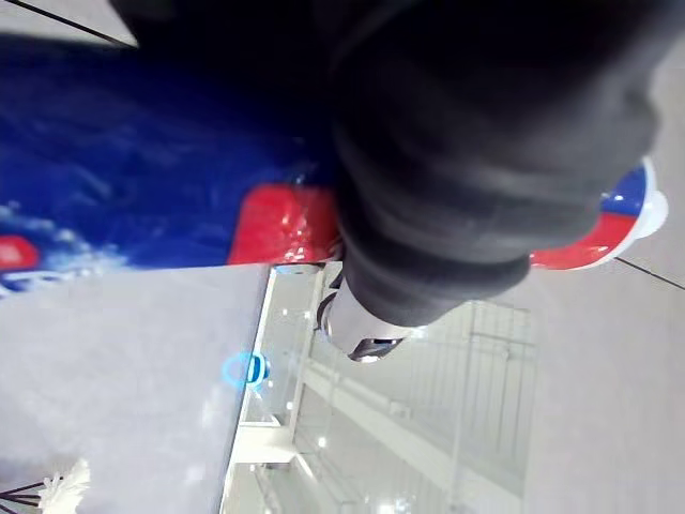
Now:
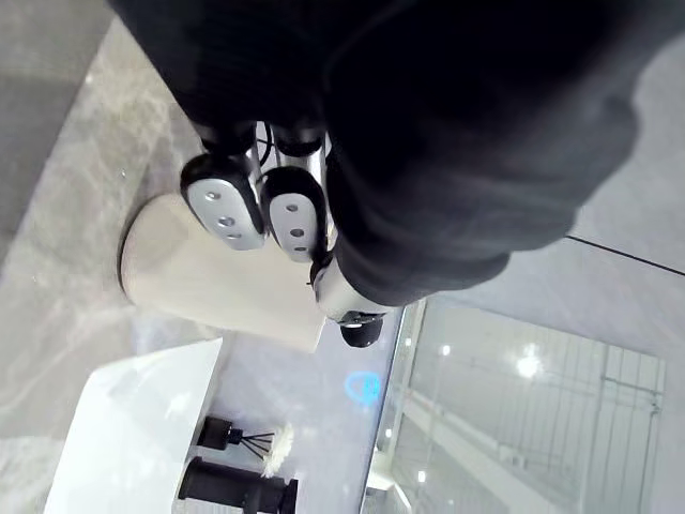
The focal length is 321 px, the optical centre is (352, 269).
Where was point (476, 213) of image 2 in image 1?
on the gripper
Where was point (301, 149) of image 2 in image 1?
moved
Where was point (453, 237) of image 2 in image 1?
on the gripper
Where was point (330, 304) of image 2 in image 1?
moved
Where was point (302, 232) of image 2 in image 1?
moved
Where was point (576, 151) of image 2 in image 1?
on the gripper
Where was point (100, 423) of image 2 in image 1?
out of view
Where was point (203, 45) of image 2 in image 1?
on the gripper
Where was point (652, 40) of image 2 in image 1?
on the gripper
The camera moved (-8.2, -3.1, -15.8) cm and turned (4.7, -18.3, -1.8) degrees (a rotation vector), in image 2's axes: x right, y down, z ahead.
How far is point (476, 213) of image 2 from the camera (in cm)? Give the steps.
Same point in image 1: it moves with the camera, so can't triangulate
Depth by eye ≈ 5.5 cm
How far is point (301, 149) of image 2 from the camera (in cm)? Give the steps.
Same point in image 1: it moved, so can't triangulate
Depth by eye ≈ 9.5 cm
